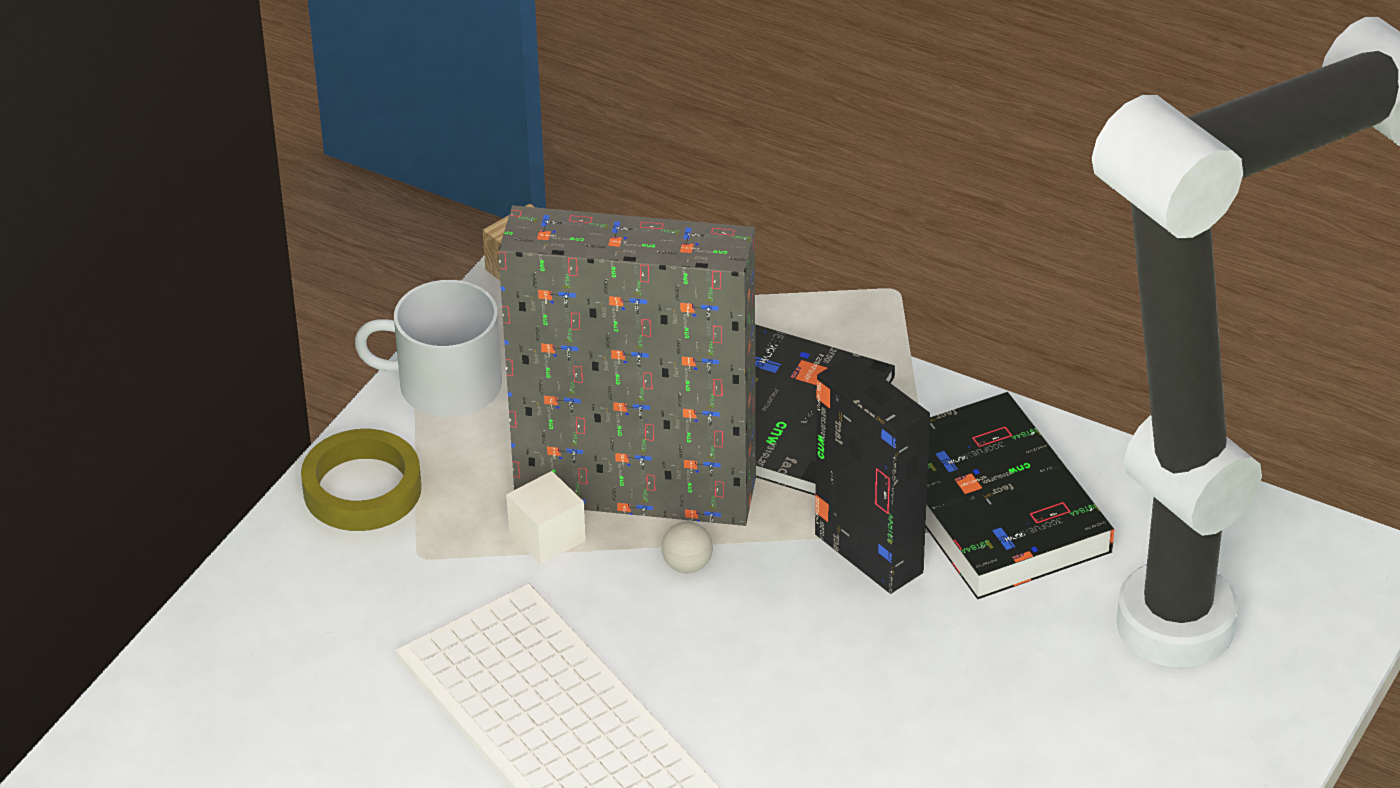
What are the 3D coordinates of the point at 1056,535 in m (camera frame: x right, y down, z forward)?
(0.295, 0.117, 3.049)

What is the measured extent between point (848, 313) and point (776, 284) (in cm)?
124.4

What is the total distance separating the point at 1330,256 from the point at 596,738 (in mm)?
1921

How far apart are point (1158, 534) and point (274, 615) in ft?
2.386

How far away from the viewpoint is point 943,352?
14.587ft

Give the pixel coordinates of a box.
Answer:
(871, 473)

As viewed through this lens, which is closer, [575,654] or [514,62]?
[575,654]

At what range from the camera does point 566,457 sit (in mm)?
3079

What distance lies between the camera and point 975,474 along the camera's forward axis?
10.183 feet

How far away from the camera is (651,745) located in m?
2.901

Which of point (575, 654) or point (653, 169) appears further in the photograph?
point (653, 169)

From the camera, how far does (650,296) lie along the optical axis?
9.654ft

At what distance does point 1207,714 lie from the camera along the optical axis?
294.0cm

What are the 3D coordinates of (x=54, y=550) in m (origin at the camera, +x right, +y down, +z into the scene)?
(-0.600, 0.145, 3.419)

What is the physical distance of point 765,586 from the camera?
305.1 cm

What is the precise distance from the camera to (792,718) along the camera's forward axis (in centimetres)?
294.3

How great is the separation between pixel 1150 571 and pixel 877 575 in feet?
0.764
